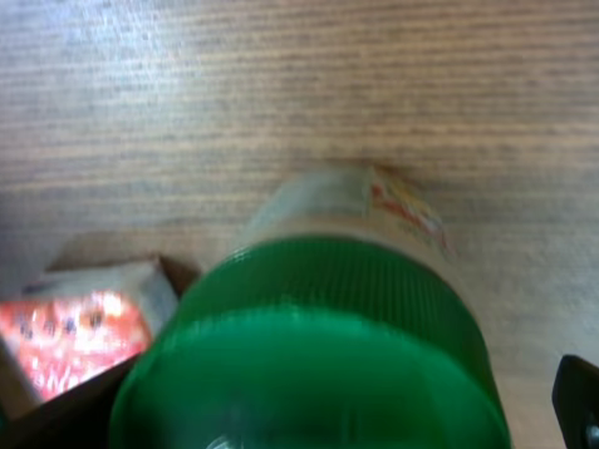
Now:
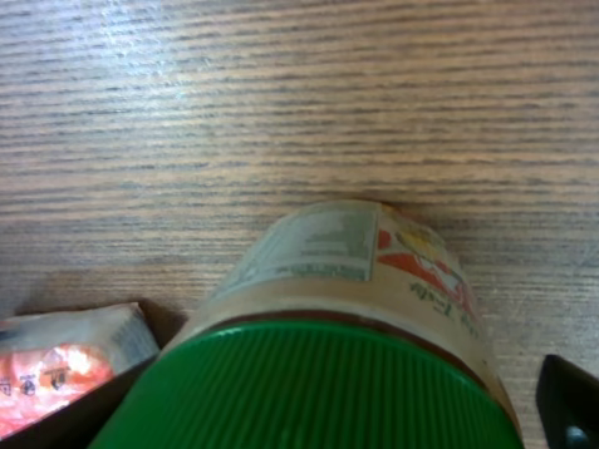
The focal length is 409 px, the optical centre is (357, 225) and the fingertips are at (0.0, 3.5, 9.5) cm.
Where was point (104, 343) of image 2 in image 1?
[134, 290]
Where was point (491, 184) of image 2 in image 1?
[468, 152]
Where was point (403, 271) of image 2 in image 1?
[392, 214]
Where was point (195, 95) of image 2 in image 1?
[211, 74]
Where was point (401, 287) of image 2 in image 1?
[390, 224]
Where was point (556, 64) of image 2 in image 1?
[524, 47]
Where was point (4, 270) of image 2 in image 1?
[36, 232]
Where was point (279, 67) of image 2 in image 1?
[286, 48]
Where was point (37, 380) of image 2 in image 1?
[77, 322]
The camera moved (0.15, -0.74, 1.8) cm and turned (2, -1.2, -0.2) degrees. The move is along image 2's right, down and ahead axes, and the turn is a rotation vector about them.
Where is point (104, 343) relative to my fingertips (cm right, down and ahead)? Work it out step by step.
In image 1: (134, 290)
Lens distortion: small
With the camera's turn undone = (134, 290) rotated by (-2, 1.2, 0.2) degrees = (143, 303)
Shift in y = 303 - 343 = -40 px
Pixels from centre = 303 - 225 = 78 px
Depth = (focal length * move down - pixels from centre * move ahead) / shift = (409 * (-0.74) - 78 * 1.8) / (-40) = (-302.66 - 140.4) / (-40) = -443.06 / (-40) = 11.1 cm
Right of the camera = (x - centre x) * depth / focal length = (104 - 357) * 11.1 / 409 = -6.9 cm
Down from the camera = (y - centre y) * depth / focal length = (343 - 225) * 11.1 / 409 = 3.2 cm
Offset = (right, down, depth) - fingertips = (-6.9, 3.2, 11.1) - (0.0, 3.5, 9.5) = (-6.9, -0.3, 1.6) cm
Would closing now pinch that exact spot? no
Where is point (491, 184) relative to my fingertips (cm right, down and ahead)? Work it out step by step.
In image 1: (468, 152)
Lens distortion: small
With the camera's turn undone = (468, 152) rotated by (-2, 1.2, 0.2) degrees = (477, 167)
Shift in y = 167 - 184 = -17 px
Pixels from centre = 167 - 225 = -58 px
Depth = (focal length * move down - pixels from centre * move ahead) / shift = (409 * (-0.74) - (-58) * 1.8) / (-17) = (-302.66 - (-104.4)) / (-17) = -198.26 / (-17) = 11.7 cm
Right of the camera = (x - centre x) * depth / focal length = (491 - 357) * 11.7 / 409 = 3.8 cm
Down from the camera = (y - centre y) * depth / focal length = (184 - 225) * 11.7 / 409 = -1.2 cm
Offset = (right, down, depth) - fingertips = (3.8, -1.2, 11.7) - (0.0, 3.5, 9.5) = (3.8, -4.7, 2.2) cm
Would closing now pinch that exact spot? no
